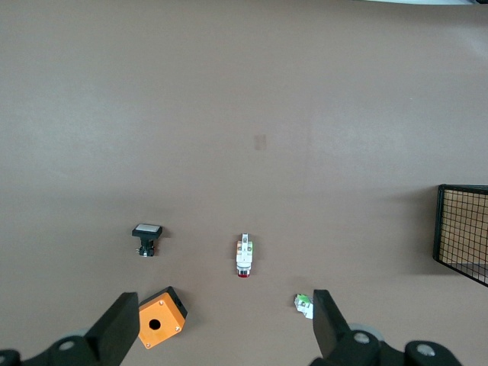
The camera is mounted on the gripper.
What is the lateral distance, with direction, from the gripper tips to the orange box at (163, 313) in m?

0.144 to the left

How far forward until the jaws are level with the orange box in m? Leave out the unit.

0.366

